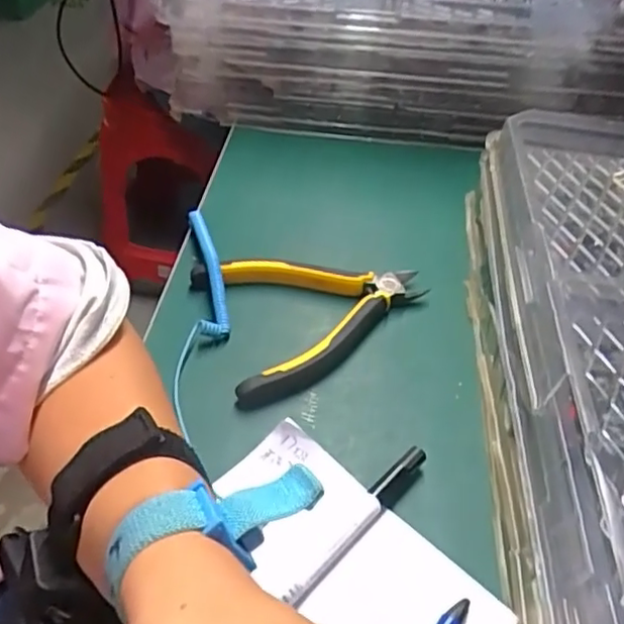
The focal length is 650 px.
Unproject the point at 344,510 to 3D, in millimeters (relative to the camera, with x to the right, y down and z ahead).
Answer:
(15, 93, 304)

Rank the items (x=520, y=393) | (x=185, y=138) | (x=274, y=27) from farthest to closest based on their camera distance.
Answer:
(x=185, y=138)
(x=274, y=27)
(x=520, y=393)

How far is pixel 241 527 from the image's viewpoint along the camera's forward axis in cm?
21.9

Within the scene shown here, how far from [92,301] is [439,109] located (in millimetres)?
388

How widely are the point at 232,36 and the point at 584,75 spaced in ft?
0.98

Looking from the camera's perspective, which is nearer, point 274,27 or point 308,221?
point 274,27

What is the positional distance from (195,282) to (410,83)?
27.4 cm

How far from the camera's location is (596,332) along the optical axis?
34.4cm

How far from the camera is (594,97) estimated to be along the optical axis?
547 mm

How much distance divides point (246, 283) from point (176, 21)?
25.8 cm

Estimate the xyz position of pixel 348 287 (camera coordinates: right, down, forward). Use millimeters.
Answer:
(24, -16, 429)

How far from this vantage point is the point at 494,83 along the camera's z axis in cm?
55.2

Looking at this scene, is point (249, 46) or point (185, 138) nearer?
point (249, 46)

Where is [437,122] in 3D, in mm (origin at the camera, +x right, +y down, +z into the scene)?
(112, -169, 578)

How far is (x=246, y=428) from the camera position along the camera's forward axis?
14.36 inches

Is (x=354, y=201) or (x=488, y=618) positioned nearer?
(x=488, y=618)

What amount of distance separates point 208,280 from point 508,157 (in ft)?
0.73

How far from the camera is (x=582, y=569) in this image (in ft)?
0.80

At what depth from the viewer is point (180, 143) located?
1.21 meters

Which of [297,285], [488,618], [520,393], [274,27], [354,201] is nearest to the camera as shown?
[488,618]

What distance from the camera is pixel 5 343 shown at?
0.860 feet

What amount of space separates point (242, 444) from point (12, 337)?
144 millimetres

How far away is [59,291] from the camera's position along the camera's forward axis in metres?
0.29
